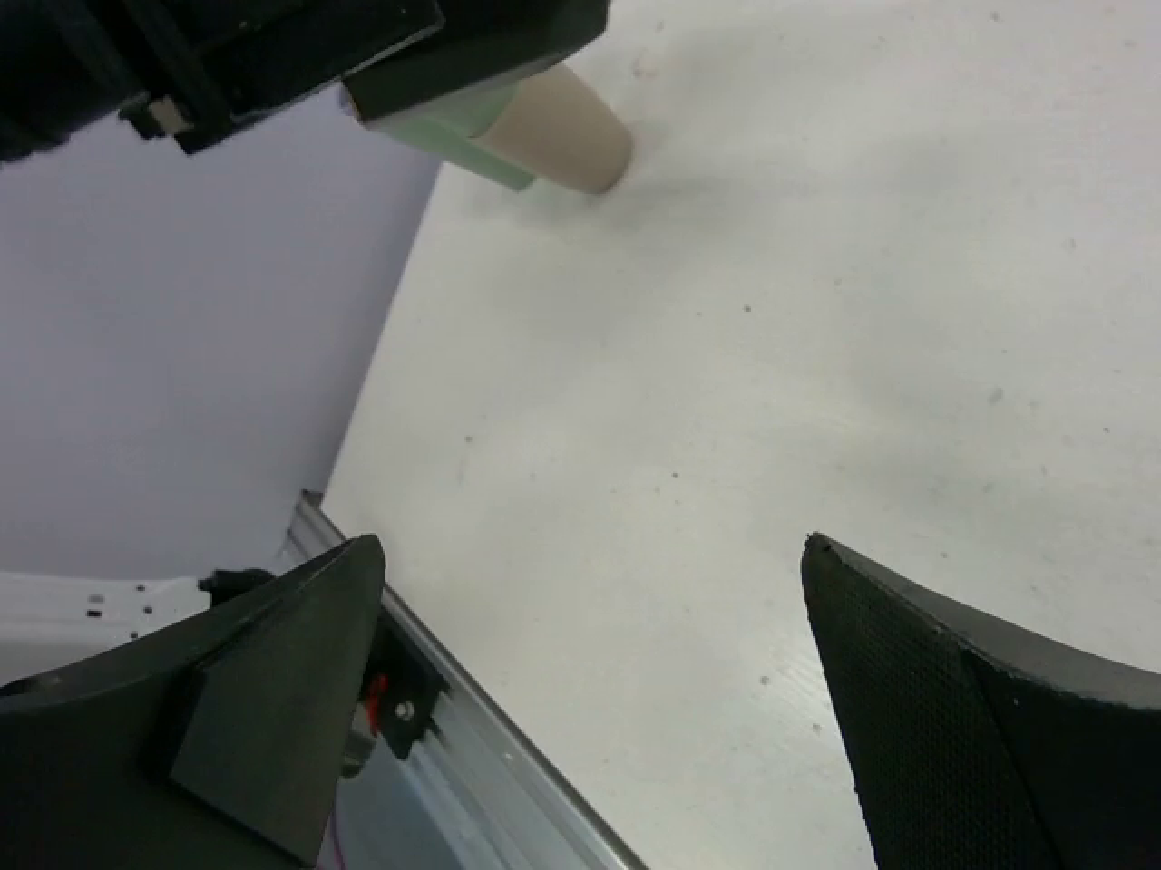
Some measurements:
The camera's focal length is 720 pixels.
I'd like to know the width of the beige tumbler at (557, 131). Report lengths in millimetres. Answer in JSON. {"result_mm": 67}
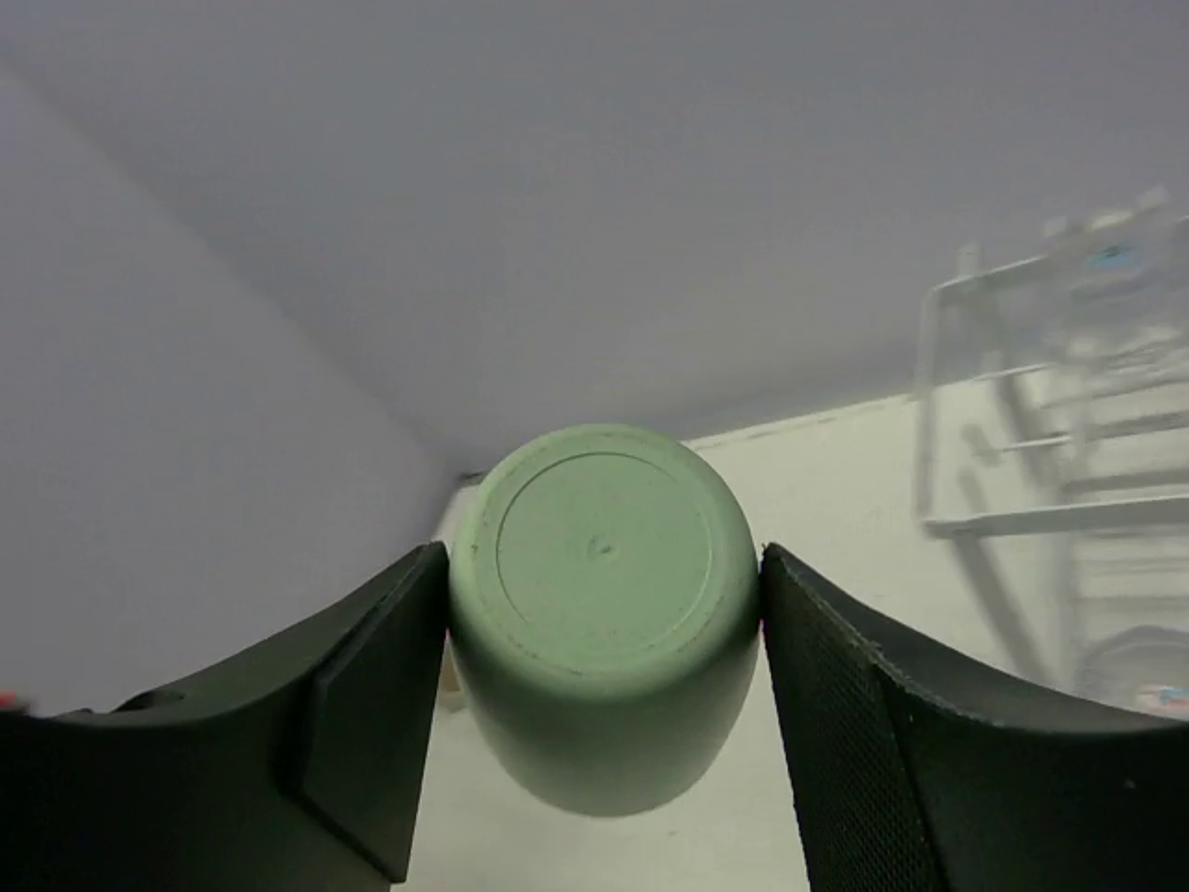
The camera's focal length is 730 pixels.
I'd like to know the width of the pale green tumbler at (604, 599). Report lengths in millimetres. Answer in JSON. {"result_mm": 52}
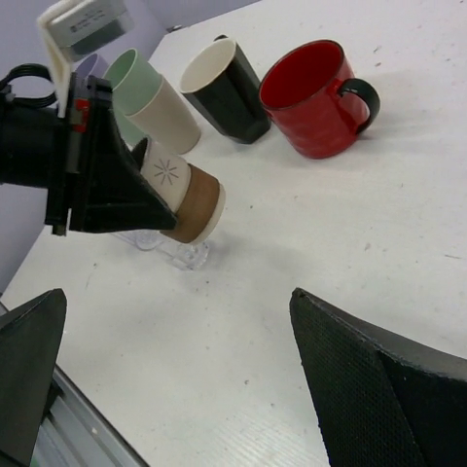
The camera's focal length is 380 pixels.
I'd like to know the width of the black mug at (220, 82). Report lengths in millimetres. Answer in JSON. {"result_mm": 75}
